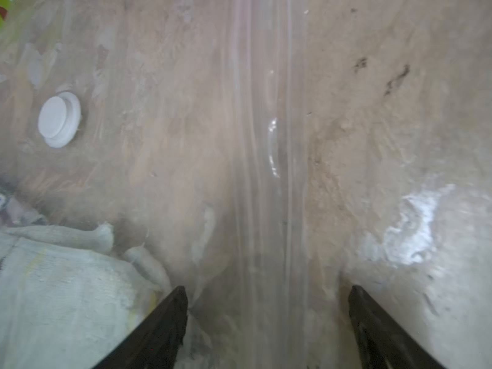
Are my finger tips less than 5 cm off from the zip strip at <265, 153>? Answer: Nope
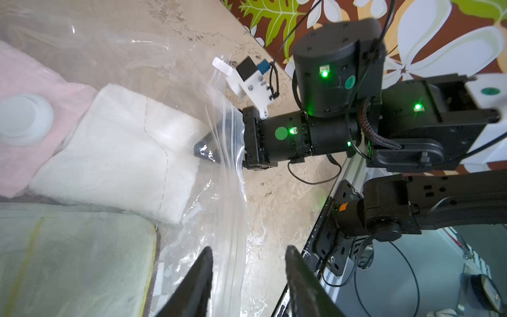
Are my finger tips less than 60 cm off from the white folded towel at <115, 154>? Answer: Yep
